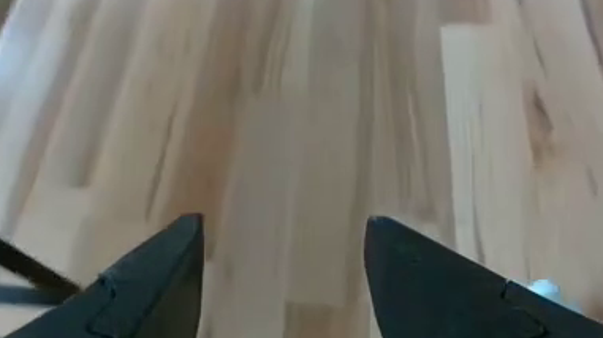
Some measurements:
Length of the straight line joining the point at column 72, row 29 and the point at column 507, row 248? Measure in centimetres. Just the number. 35.0
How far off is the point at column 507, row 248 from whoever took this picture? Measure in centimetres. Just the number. 27.7
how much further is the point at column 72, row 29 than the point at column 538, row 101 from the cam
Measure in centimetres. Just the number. 7.8
